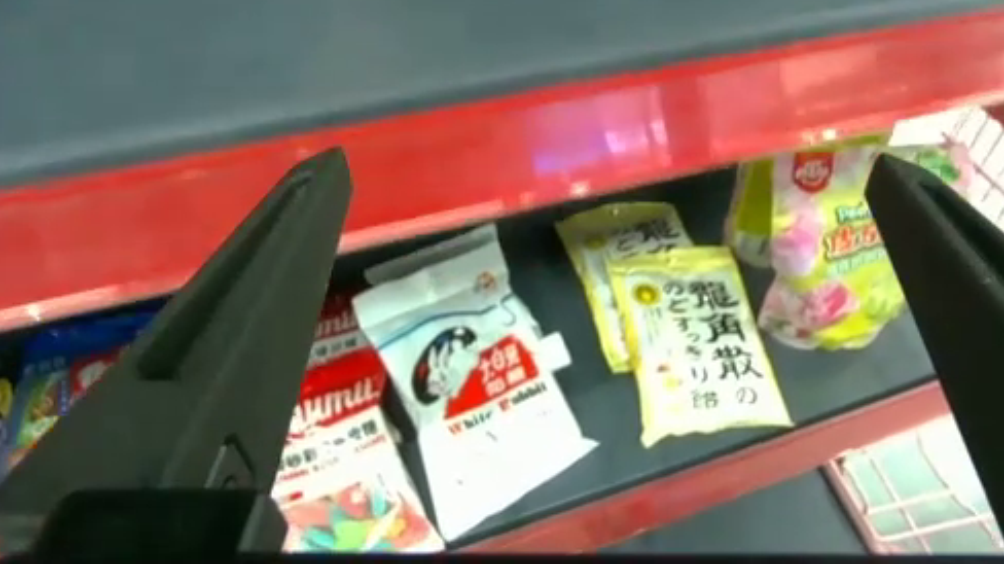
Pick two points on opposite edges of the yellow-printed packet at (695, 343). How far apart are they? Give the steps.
Real size ≈ 12.2 cm
Edge pixels: (632, 356), (755, 332)
Size in the image = √((755 − 632)² + (356 − 332)²) = 125 px
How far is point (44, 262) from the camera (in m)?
0.202
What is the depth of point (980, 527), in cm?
96.6
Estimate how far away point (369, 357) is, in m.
0.582
